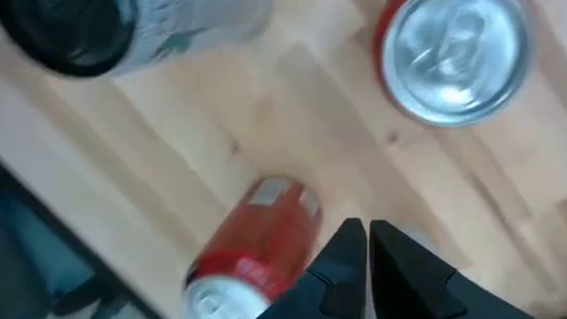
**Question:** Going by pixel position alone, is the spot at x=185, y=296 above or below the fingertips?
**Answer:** Below.

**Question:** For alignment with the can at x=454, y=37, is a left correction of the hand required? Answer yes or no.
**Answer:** No.

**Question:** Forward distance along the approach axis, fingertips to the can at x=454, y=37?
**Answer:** 6 cm.

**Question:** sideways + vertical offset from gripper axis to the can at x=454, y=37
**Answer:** 3 cm right; 5 cm up.

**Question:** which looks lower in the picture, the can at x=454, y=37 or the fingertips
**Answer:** The fingertips.

